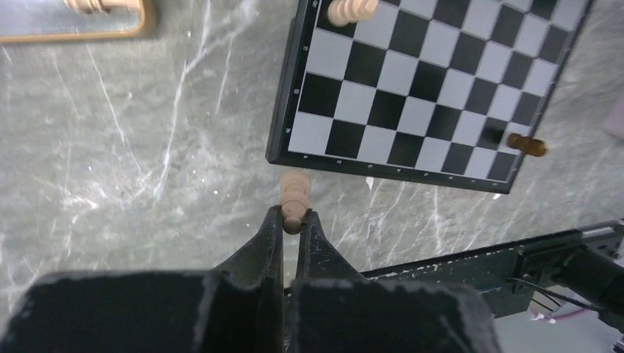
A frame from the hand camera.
**What's the depth to the board @ (413, 81)? Measure in centimetres.**
27.4

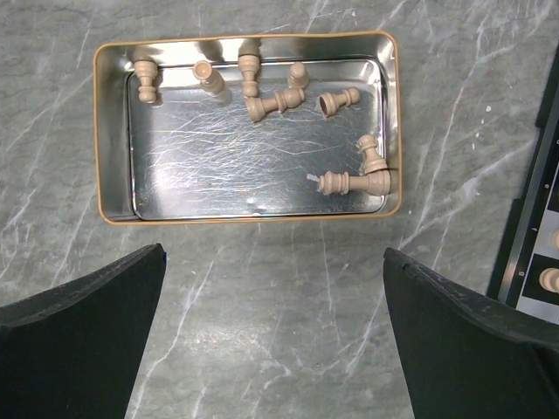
**What's the depth to the tin @ (113, 131)? Measure in centimetres.**
26.5

